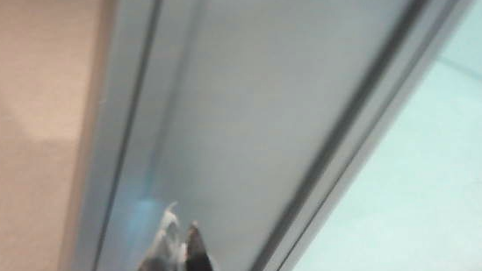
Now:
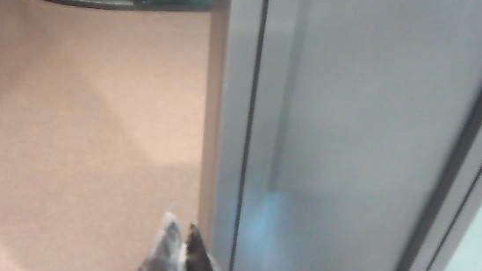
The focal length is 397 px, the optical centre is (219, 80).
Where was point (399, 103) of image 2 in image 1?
[269, 127]
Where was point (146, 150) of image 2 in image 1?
[23, 122]
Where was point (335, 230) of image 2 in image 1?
[200, 234]
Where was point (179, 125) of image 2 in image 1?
[64, 98]
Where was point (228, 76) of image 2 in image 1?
[107, 95]
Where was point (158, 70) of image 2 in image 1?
[47, 35]
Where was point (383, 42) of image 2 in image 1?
[260, 75]
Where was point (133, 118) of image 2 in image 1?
[12, 86]
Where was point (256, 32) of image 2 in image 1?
[140, 57]
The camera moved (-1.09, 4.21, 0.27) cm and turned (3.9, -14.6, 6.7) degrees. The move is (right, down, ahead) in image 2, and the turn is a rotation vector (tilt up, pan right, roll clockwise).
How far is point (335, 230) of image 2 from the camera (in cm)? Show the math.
Match in image 1: (200, 234)
Lens distortion: small
With the camera's turn undone = (200, 234) rotated by (-3.9, 14.6, -6.7) degrees = (324, 266)
Disparity in y = 266 - 230 = 36 px
Pixels from centre = 266 - 80 = 186 px
Depth = (focal length · move down - pixels from centre · move ahead) / disparity = (397 · 4.21 - 186 · 0.27) / 36 = (1671.37 - 50.22) / 36 = 1621.15 / 36 = 45.0 cm
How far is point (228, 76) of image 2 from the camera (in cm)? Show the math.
Match in image 1: (107, 95)
Lens distortion: small
With the camera's turn undone = (107, 95) rotated by (-3.9, 14.6, -6.7) degrees = (214, 128)
Disparity in y = 128 - 76 = 52 px
Pixels from centre = 128 - 80 = 48 px
Depth = (focal length · move down - pixels from centre · move ahead) / disparity = (397 · 4.21 - 48 · 0.27) / 52 = (1671.37 - 12.96) / 52 = 1658.41 / 52 = 31.9 cm
